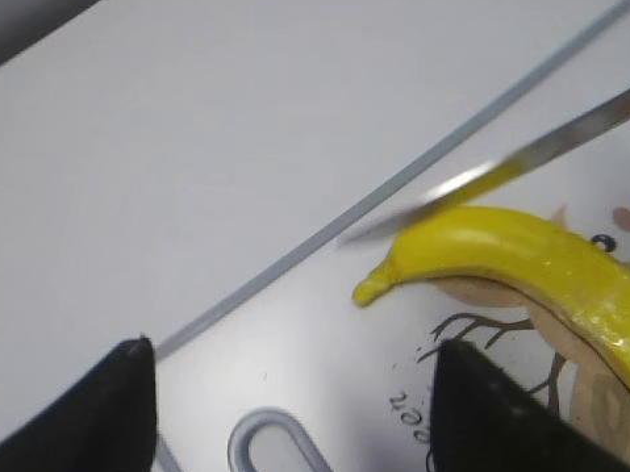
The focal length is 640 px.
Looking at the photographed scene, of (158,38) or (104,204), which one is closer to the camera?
(104,204)

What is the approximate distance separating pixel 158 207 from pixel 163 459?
0.14 metres

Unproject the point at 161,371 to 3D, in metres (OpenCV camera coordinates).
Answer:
(-0.081, 0.071, 0.336)

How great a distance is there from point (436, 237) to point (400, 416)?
0.09 meters

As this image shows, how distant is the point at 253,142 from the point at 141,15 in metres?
0.12

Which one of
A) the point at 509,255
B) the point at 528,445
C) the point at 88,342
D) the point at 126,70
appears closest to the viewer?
the point at 528,445

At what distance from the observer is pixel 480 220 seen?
304mm

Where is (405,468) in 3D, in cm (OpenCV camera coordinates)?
(4.2, 10.8, 30.6)

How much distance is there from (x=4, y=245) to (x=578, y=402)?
31.9 centimetres

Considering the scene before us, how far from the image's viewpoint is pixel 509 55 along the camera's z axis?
0.36 meters

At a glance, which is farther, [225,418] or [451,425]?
[225,418]

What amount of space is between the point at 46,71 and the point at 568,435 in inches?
15.98

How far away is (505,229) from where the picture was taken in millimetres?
300

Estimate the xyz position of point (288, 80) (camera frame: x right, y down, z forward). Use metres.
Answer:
(-0.016, -0.092, 0.380)

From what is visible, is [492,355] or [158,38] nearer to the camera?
[492,355]

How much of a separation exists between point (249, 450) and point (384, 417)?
0.223 feet

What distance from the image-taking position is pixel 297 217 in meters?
0.35

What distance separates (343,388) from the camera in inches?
12.61

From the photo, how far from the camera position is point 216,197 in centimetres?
36.5

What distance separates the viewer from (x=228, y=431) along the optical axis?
1.057 feet

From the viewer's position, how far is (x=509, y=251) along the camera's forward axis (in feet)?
0.97

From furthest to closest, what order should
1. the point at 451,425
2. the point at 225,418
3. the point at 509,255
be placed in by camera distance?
the point at 225,418
the point at 509,255
the point at 451,425

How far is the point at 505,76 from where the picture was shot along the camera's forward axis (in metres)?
0.36
